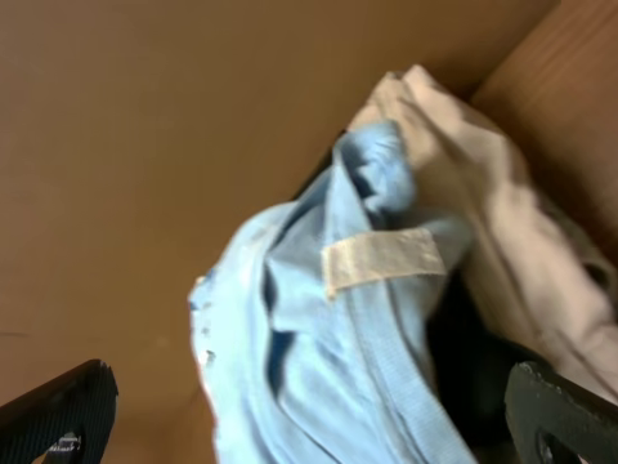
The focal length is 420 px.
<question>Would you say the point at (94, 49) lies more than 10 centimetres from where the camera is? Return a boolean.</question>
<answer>true</answer>
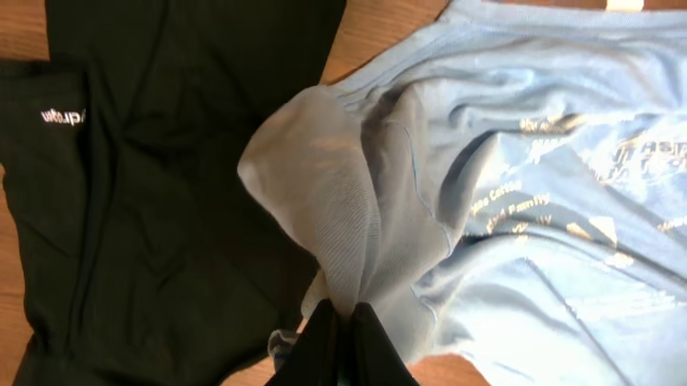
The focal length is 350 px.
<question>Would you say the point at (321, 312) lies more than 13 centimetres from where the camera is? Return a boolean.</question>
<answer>false</answer>
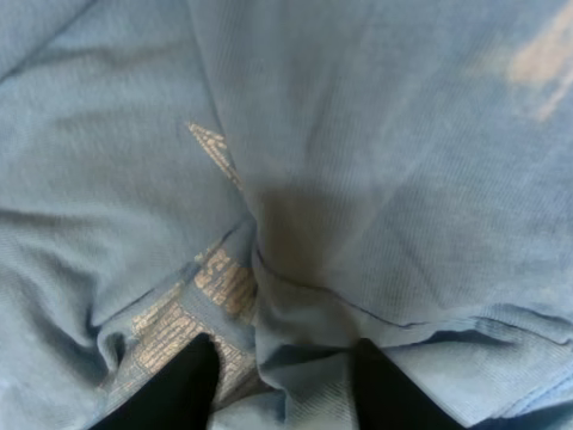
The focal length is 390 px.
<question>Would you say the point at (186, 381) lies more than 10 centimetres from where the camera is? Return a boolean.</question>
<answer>false</answer>
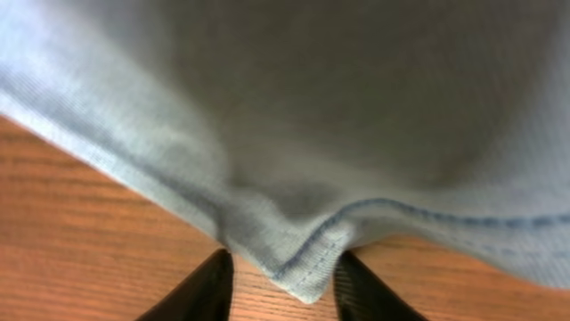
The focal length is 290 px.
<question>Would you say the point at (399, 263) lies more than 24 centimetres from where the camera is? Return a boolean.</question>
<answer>false</answer>
